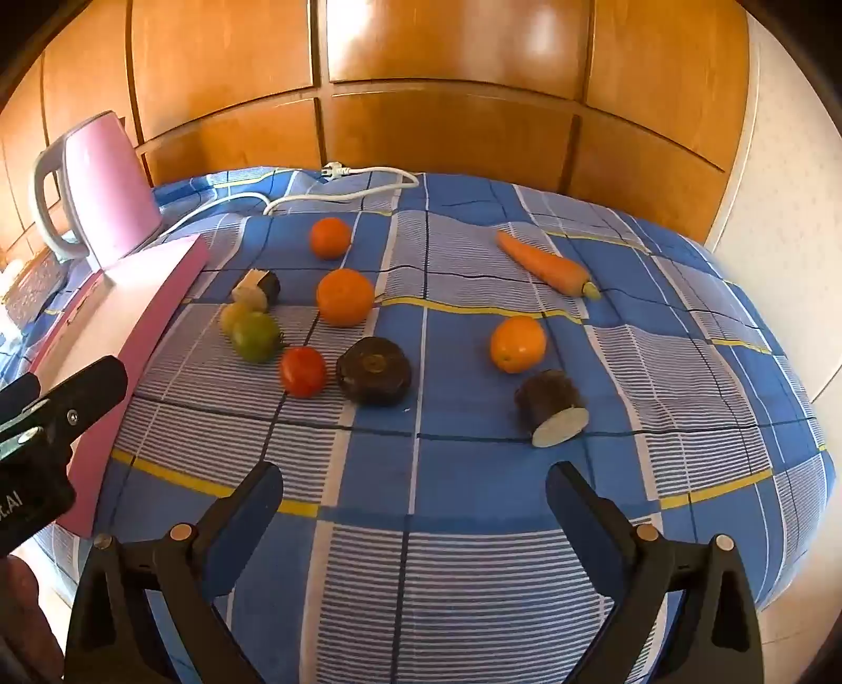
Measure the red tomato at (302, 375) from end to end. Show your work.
Real size ≈ 2.8 cm
Endpoints: (302, 346), (302, 397)
Apparent size = 397 - 346 = 51 px
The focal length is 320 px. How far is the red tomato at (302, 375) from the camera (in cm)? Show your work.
Depth = focal length × real size / apparent size = 320 × 2.8 / 51 = 17.6 cm
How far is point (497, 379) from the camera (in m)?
0.194
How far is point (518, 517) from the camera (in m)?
0.137
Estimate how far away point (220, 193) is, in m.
0.419
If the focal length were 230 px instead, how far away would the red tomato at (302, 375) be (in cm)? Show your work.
Depth = focal length × real size / apparent size = 230 × 2.8 / 51 = 12.6 cm
